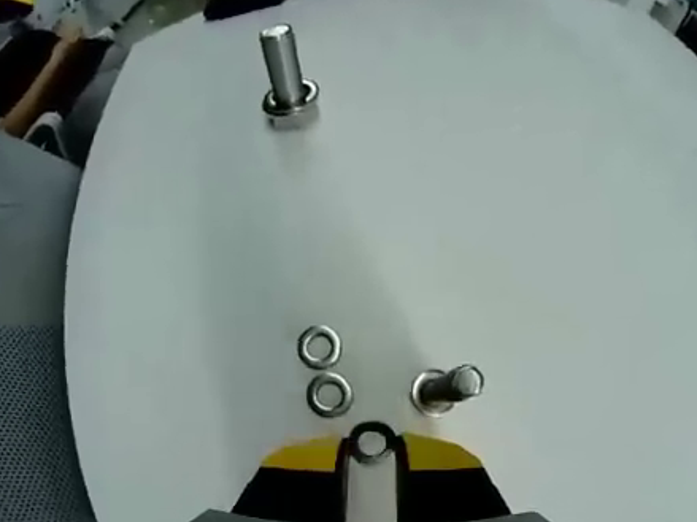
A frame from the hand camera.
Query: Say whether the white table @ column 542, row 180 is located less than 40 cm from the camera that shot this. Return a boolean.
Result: True
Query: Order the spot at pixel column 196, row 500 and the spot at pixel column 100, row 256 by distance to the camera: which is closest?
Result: spot at pixel column 196, row 500
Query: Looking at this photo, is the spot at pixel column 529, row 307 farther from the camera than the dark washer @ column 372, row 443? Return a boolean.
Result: True
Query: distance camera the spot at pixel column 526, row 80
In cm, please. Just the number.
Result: 22.0
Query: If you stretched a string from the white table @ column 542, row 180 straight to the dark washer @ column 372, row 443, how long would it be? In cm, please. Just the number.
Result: 17.2
